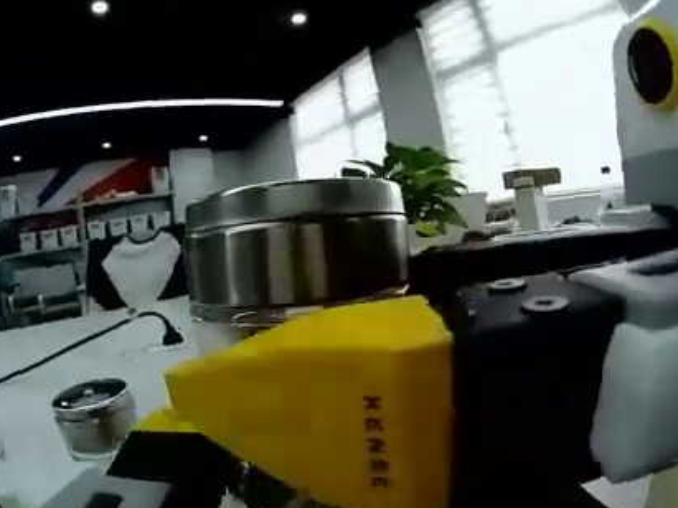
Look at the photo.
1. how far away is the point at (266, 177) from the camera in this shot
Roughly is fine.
That's 515 centimeters.
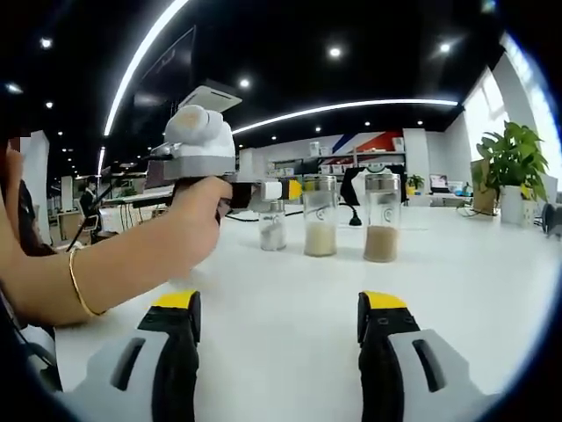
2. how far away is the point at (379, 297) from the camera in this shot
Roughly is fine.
That's 9 centimeters.
